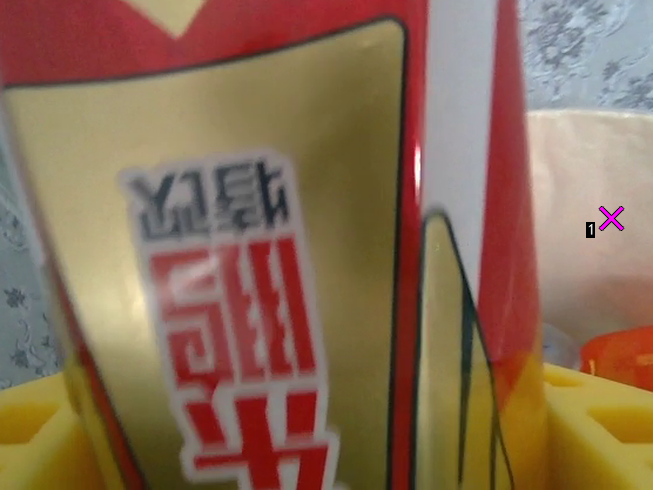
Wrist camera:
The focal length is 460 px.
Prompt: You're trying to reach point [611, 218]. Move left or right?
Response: From what I can see, right.

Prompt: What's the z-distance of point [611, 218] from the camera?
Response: About 21.1 centimetres from the camera.

